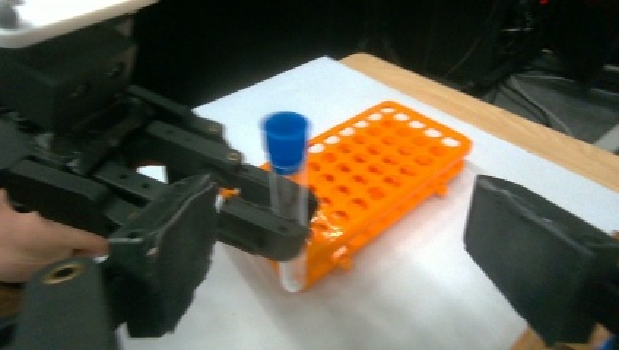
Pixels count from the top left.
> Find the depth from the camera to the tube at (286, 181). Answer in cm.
Roughly 13.3 centimetres.
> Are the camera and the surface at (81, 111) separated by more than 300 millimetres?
nope
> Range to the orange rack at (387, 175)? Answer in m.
Maybe 0.305 metres.
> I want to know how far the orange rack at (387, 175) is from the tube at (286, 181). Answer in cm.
Estimated: 19.2 centimetres.
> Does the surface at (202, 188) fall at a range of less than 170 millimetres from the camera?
yep
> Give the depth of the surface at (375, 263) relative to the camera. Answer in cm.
The camera is 29.3 centimetres from the surface at (375, 263).
